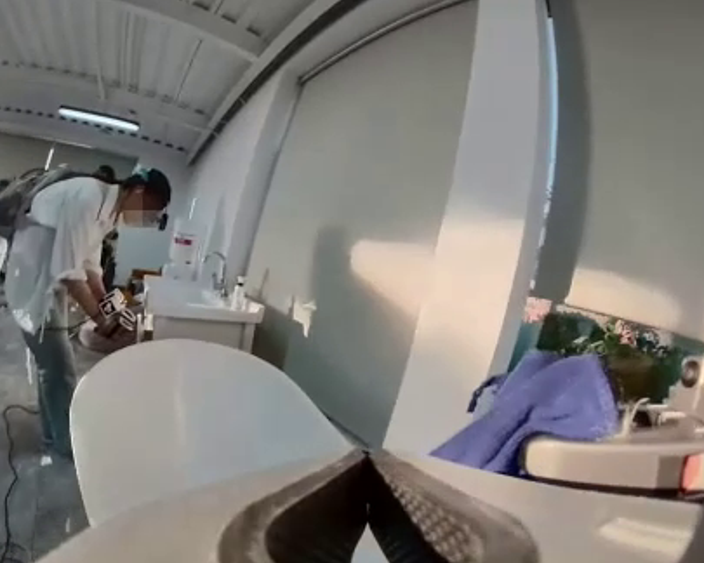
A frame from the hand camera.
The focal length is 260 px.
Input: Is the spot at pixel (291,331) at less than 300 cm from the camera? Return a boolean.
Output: True
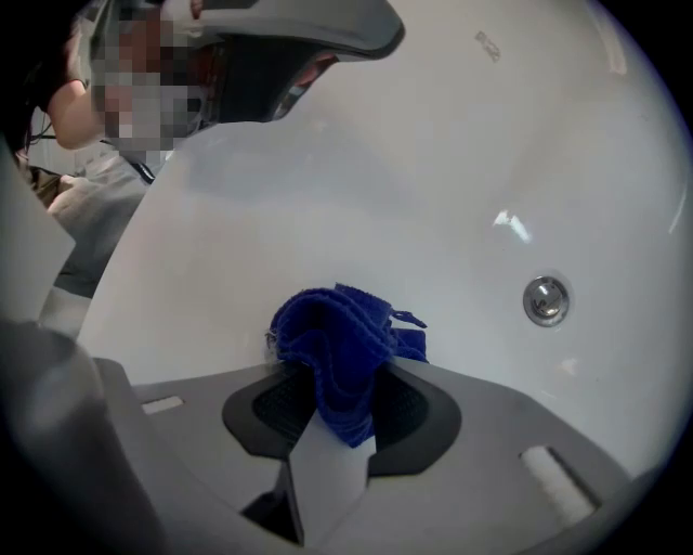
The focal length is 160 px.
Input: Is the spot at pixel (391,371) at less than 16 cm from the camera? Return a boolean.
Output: True
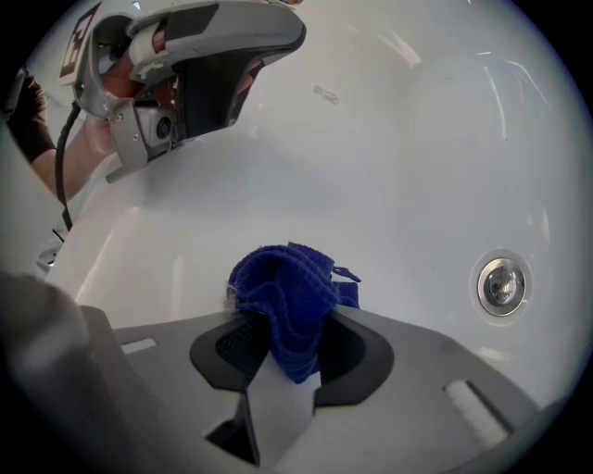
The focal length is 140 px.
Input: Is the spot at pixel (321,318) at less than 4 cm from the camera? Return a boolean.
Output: False
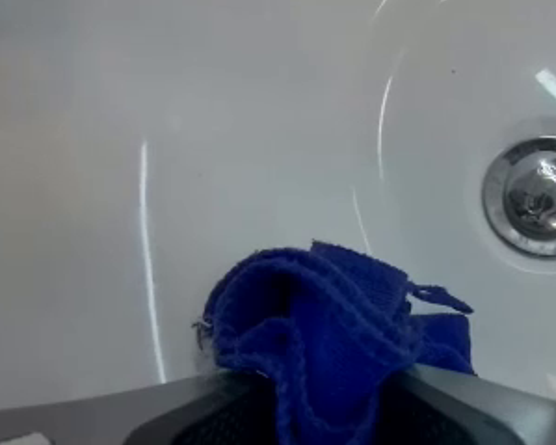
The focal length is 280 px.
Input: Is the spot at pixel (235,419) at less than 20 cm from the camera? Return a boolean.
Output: True
